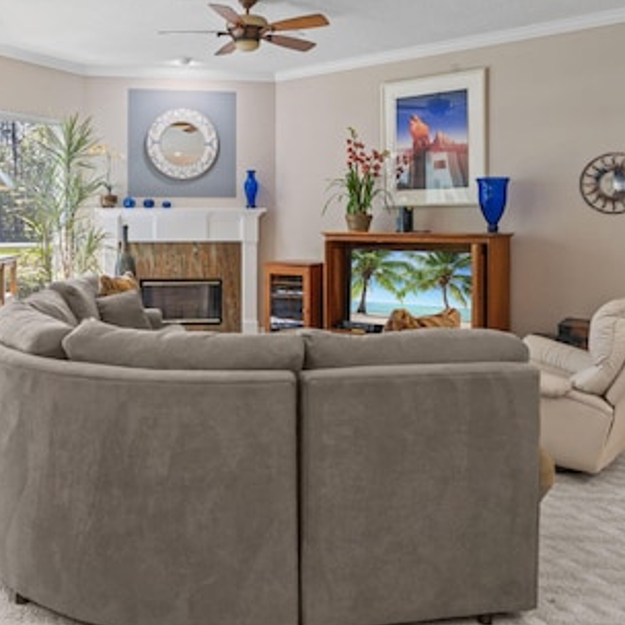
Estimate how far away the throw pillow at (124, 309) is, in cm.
399.6
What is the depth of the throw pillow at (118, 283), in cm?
459.0
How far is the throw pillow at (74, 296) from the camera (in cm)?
370.5
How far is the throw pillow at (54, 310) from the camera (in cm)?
318.9
